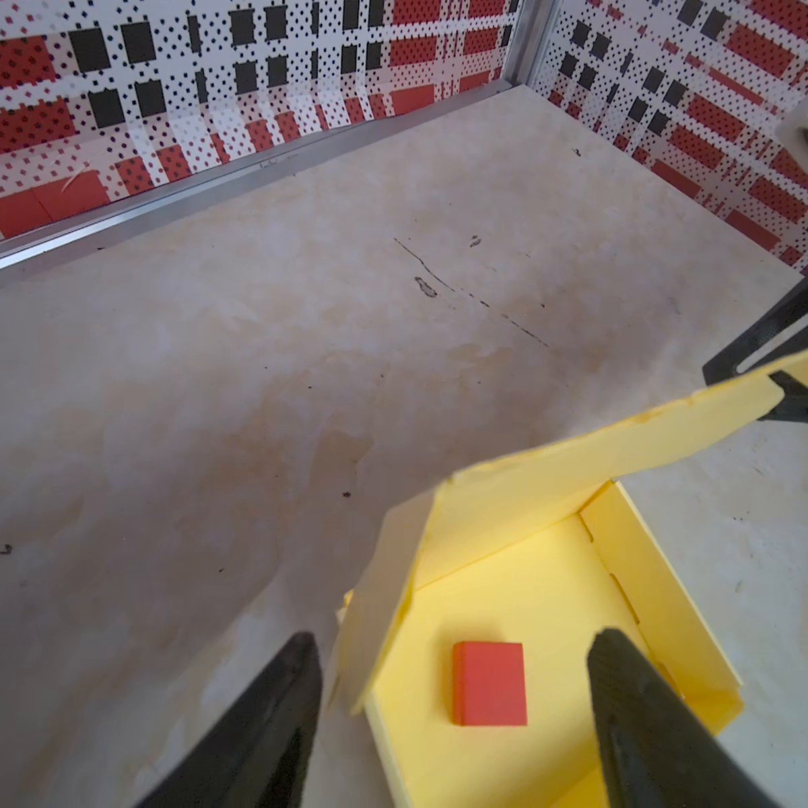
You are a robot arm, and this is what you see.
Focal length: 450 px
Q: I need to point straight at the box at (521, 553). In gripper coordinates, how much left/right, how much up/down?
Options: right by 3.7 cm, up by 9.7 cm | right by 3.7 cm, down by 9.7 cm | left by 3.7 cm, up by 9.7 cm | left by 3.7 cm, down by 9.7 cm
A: right by 3.7 cm, down by 9.7 cm
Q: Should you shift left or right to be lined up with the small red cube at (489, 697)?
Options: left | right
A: right
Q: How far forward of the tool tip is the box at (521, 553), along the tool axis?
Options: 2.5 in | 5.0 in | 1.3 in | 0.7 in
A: 5.0 in
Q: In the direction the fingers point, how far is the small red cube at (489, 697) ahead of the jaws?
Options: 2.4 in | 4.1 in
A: 2.4 in
